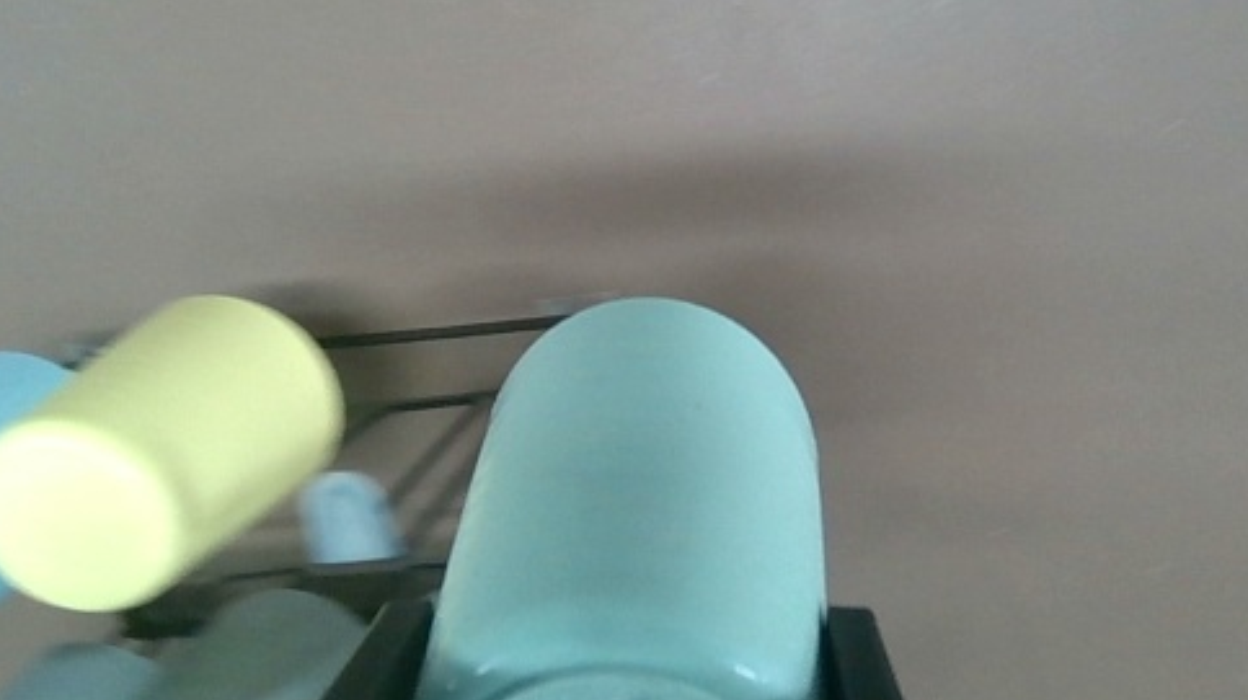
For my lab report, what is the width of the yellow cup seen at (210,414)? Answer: 6.1 centimeters.
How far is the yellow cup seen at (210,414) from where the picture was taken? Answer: 28.5 centimeters.
